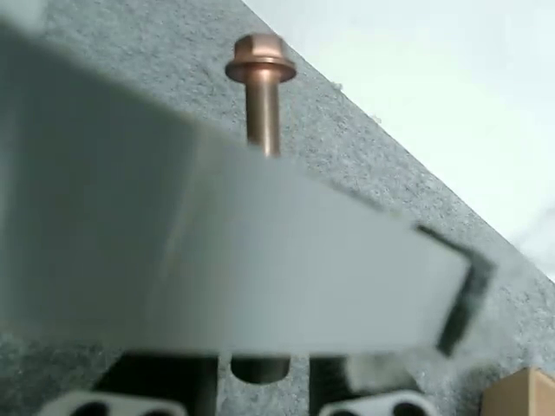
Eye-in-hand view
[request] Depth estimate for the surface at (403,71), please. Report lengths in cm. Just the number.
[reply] 43.0
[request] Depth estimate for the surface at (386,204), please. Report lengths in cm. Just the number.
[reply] 35.8
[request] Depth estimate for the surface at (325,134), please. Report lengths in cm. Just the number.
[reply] 39.0
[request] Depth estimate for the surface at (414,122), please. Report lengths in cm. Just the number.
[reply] 44.0
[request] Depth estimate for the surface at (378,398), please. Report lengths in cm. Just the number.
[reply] 7.1
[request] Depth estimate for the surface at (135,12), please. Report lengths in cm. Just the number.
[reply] 37.0
